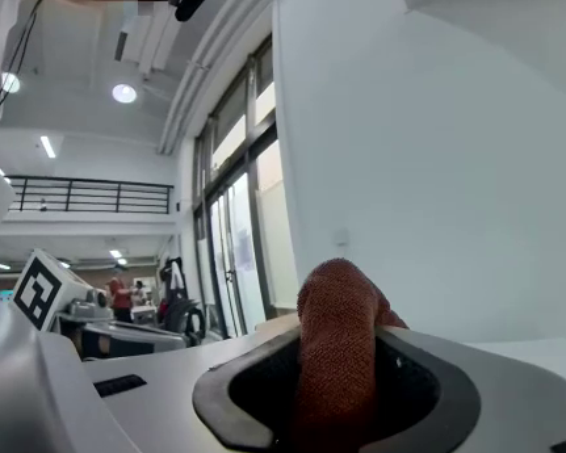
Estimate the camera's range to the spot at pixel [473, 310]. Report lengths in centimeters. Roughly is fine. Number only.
44
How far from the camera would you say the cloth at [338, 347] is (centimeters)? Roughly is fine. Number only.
7
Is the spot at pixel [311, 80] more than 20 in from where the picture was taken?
Yes
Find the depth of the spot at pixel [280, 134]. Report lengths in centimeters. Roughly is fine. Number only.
137
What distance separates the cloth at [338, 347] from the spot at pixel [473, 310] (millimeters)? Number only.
746
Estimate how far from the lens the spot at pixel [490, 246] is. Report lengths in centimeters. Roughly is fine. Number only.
42
